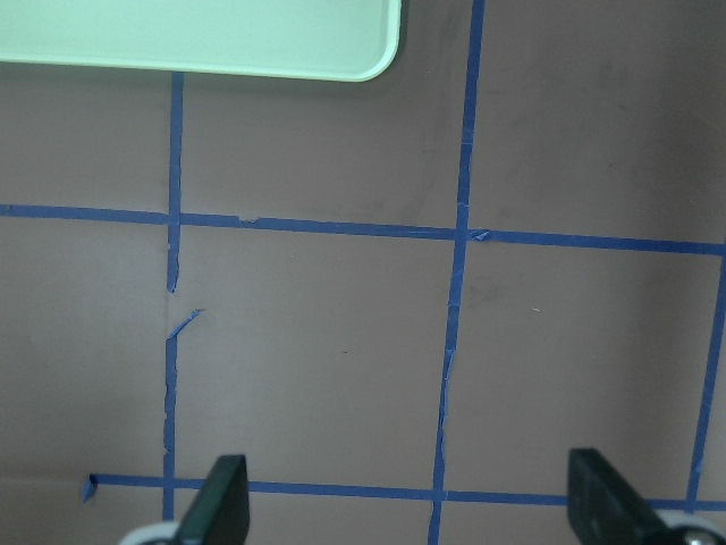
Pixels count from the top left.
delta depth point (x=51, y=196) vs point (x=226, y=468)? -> It's 0.306 m farther away.
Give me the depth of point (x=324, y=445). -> About 0.477 m.
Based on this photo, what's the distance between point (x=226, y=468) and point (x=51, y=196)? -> Around 0.398 m.
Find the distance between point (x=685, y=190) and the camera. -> The depth is 0.450 m.
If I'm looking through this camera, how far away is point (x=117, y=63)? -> Roughly 0.422 m.
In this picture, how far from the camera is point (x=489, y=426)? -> Roughly 0.477 m from the viewpoint.
